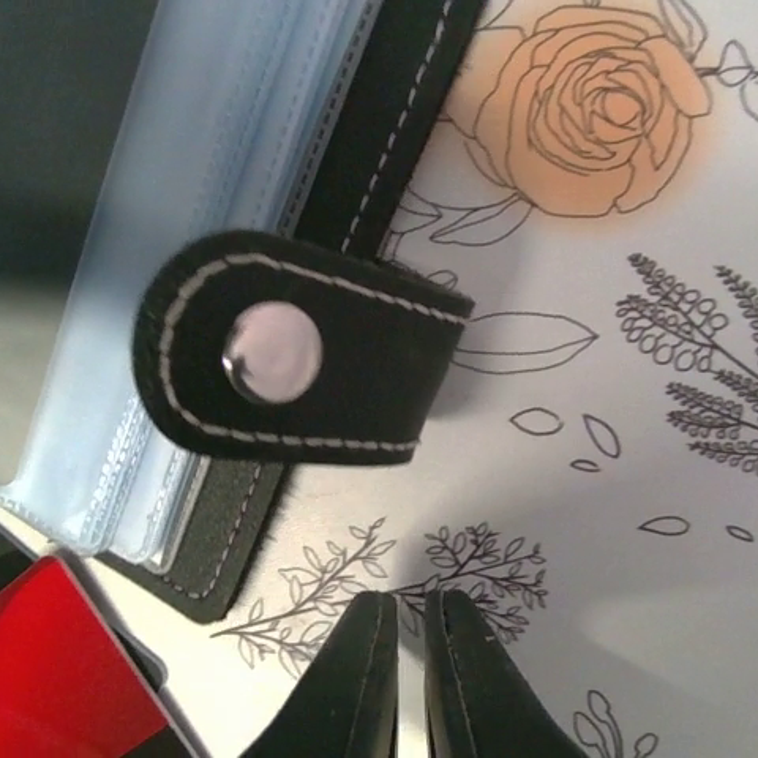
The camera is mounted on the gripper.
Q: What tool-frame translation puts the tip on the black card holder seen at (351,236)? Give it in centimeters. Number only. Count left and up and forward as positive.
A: (1.0, 5.0, 2.0)
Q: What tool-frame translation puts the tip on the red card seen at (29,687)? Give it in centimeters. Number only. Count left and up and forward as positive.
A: (7.0, -2.9, 1.2)
